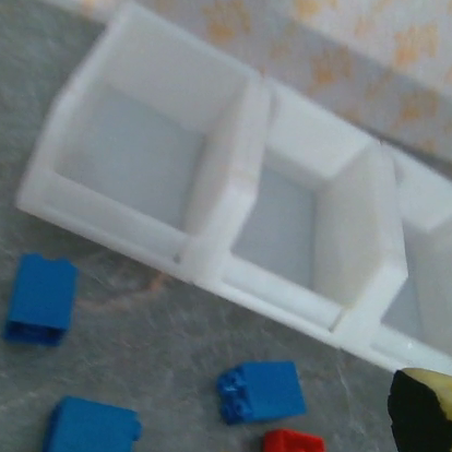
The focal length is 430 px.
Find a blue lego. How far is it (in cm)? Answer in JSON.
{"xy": [259, 391], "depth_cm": 25.6}
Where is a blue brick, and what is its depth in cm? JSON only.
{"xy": [91, 437], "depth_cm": 20.5}
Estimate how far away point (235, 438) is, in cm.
26.6
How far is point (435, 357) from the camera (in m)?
0.32
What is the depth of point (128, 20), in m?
0.31
